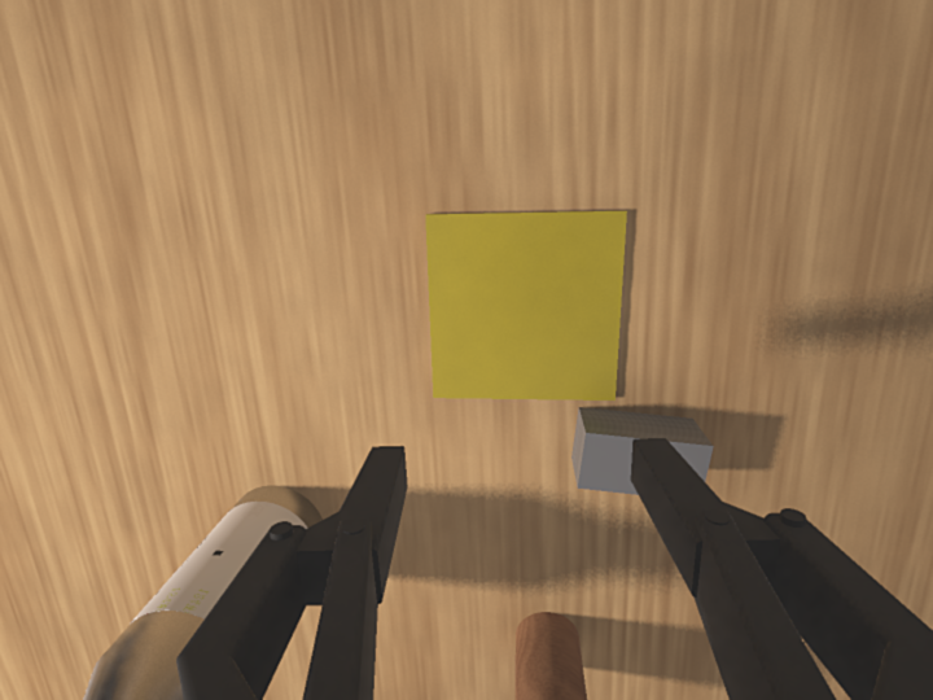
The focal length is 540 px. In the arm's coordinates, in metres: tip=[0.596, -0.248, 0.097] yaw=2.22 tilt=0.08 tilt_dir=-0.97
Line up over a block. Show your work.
Block: at (613, 446)
Going straight down, the gripper lands at: (518, 356)
Offset right in the picture ≈ 0.039 m
Offset up in the picture ≈ -0.033 m
Picture right, in the arm's axes = (cos(yaw), sin(yaw)) = (cos(2.22), sin(2.22)) = (-0.605, 0.797)
Picture up, in the arm's axes = (-sin(yaw), cos(yaw)) = (-0.797, -0.605)
Move = offset right × picture right + offset up × picture up = 0.039 × (-0.605, 0.797) + (-0.033) × (-0.797, -0.605) = (0.003, 0.051) m
New position = tip + move = (0.596, -0.248) + (0.003, 0.051) = (0.599, -0.197) m
Distance to move = √(0.003² + 0.051²) = 0.051 m
Lined up already (within 0.02 m)? 0.051 ≥ 0.02, so no
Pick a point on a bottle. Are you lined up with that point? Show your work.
Bottle: at (191, 599)
Going straight down, the gripper lands at: (518, 356)
Offset right in the picture ≈ -0.125 m
Offset up in the picture ≈ -0.071 m
Picture right, in the arm's axes = (cos(yaw), sin(yaw)) = (cos(2.22), sin(2.22)) = (-0.605, 0.797)
Picture up, in the arm's axes = (-sin(yaw), cos(yaw)) = (-0.797, -0.605)
Move = offset right × picture right + offset up × picture up = -0.125 × (-0.605, 0.797) + (-0.071) × (-0.797, -0.605) = (0.132, -0.057) m
New position = tip + move = (0.596, -0.248) + (0.132, -0.057) = (0.728, -0.305) m
Distance to move = √(0.132² + (-0.057)²) = 0.144 m
Lined up (within 0.02 m)? 0.144 ≥ 0.02, so no
